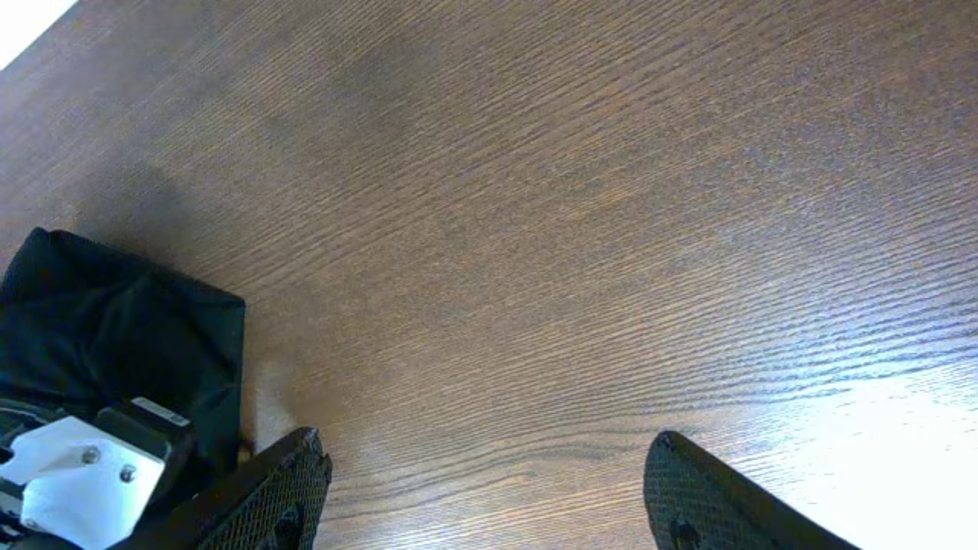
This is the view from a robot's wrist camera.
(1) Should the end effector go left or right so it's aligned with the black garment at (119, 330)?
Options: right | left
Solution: left
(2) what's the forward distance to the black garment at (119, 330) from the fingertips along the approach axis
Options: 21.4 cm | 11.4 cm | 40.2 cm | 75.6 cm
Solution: 21.4 cm
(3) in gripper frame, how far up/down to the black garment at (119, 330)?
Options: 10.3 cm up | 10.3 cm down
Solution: 10.3 cm down
